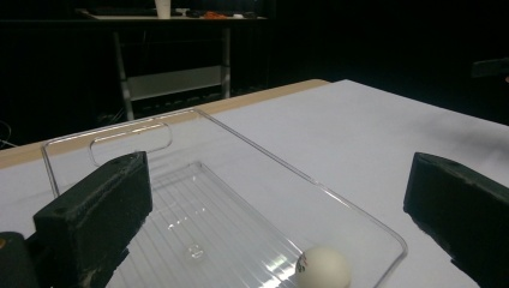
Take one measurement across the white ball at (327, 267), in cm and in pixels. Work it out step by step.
True span ≈ 3.8 cm
Endpoints: (297, 267), (348, 267)
Apparent span = 348 − 297 = 51 px
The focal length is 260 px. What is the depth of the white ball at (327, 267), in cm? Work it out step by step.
Distance = focal length × true span / apparent span = 260 × 3.8 / 51 = 19.4 cm
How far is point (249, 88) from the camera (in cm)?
247.8
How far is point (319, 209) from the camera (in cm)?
29.4
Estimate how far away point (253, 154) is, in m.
0.388
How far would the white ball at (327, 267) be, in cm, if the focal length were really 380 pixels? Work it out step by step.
Distance = focal length × true span / apparent span = 380 × 3.8 / 51 = 28.3 cm
